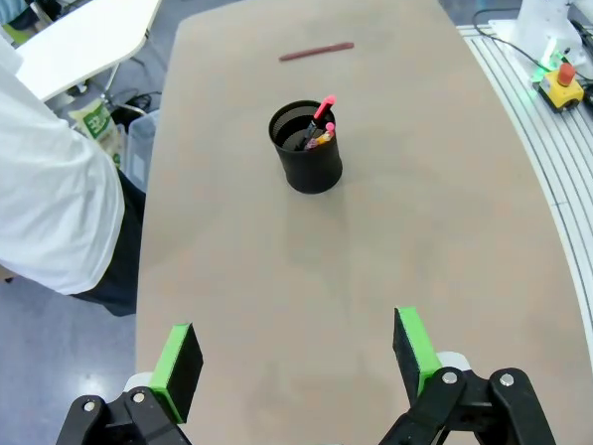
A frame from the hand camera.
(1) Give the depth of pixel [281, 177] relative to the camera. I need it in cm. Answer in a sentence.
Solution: Measured from the camera, pixel [281, 177] is 52.0 cm away.
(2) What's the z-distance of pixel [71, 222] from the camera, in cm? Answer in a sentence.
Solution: The z-distance from the camera to pixel [71, 222] is 55.7 cm.
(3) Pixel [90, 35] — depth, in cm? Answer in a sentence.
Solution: Pixel [90, 35] is at a depth of 90.7 cm.
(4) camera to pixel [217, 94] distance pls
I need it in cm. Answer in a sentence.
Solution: Measured from the camera, pixel [217, 94] is 62.4 cm away.
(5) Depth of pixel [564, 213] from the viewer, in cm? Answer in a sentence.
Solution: From where the picture was taken, pixel [564, 213] is about 53.7 cm away.
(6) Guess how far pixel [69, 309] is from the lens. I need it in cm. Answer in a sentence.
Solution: The photo places pixel [69, 309] at a depth of 161.1 cm.
